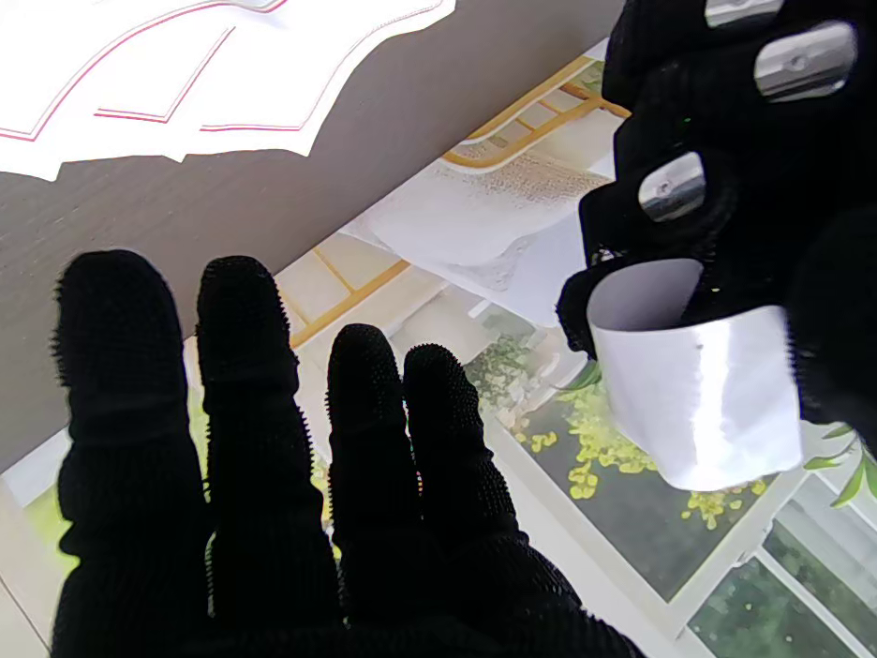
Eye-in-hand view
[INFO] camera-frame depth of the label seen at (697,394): 0.084 metres
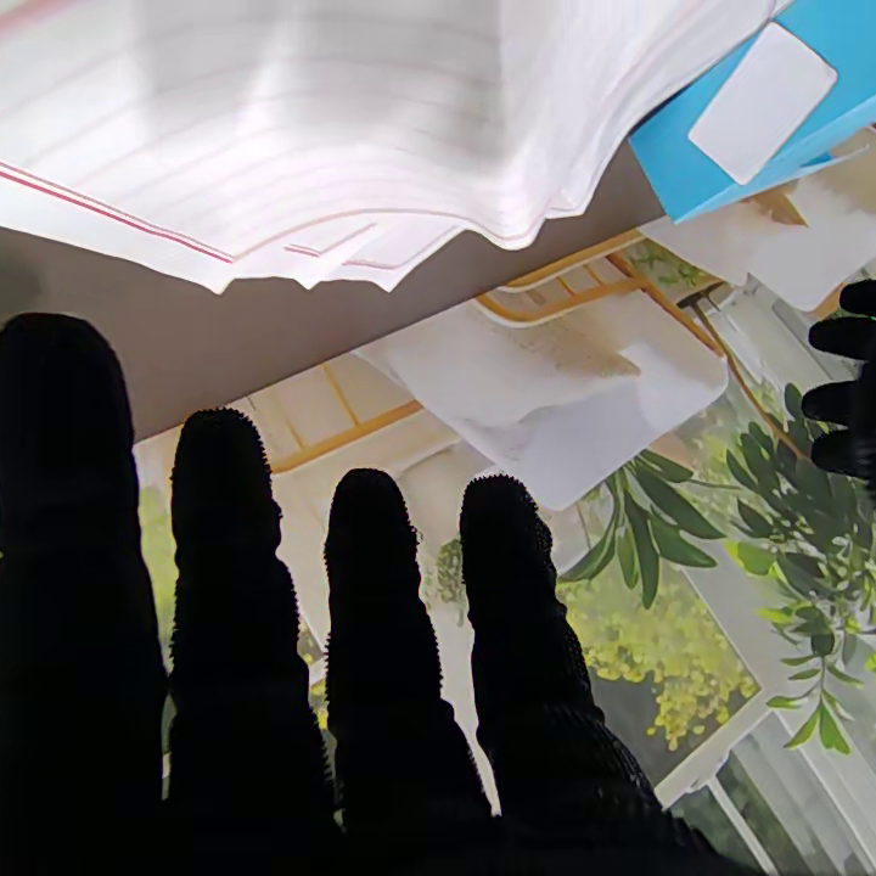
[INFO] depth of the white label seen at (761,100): 0.323 metres
